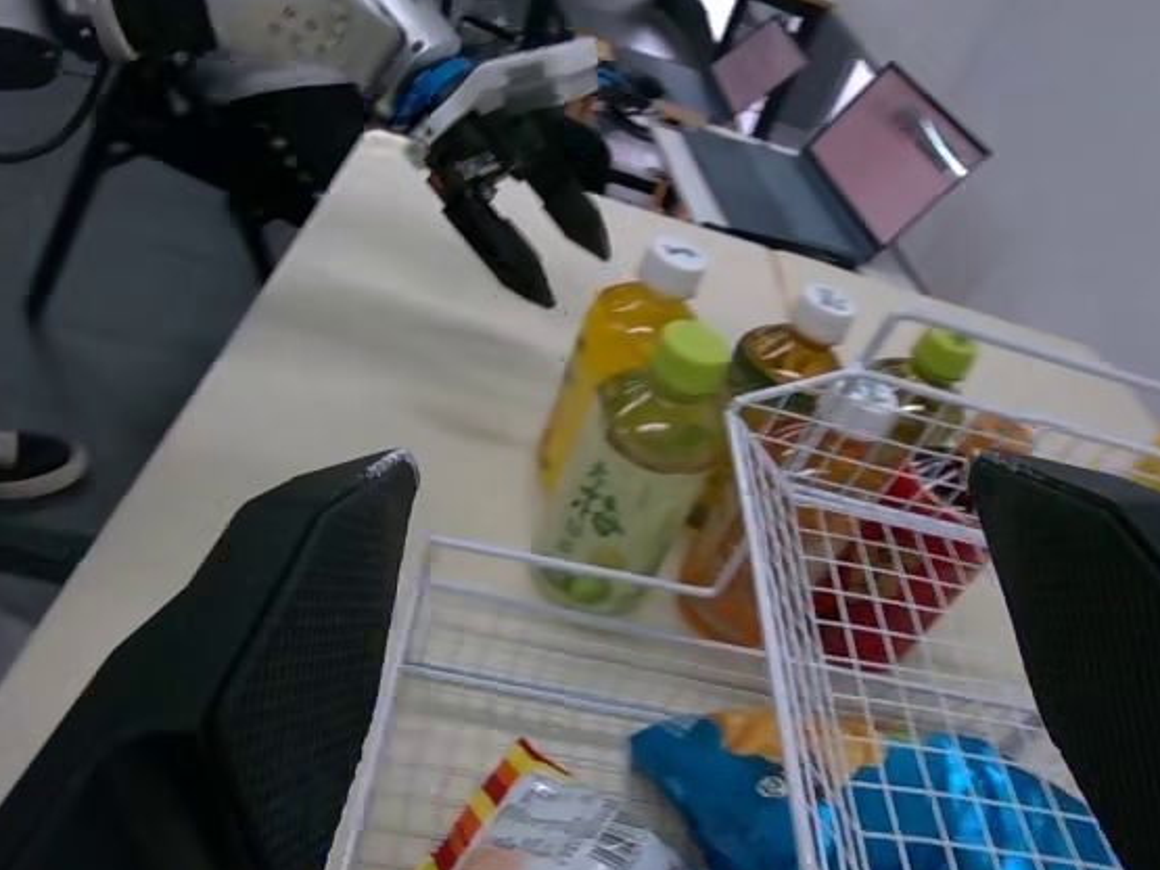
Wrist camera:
For a two-finger grasp, how wide is the white cap at pixel (669,264)? (in inches) A rough figure will do. Return JSON. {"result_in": 1}
the depth at the white cap at pixel (669,264)? (in inches) A rough figure will do. Return JSON. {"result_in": 15}
